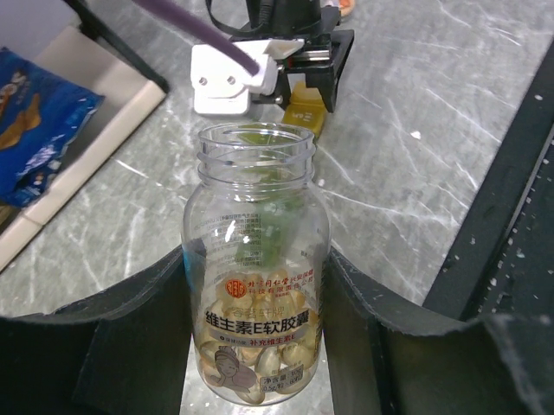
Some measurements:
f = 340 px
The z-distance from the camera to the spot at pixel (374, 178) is 33.6 centimeters.
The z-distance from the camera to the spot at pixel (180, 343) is 11.2 centimeters.
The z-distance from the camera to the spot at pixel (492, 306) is 26.8 centimeters.
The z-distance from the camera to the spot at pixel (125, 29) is 54.2 centimeters.
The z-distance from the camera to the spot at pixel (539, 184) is 29.3 centimeters.
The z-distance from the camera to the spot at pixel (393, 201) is 32.3 centimeters.
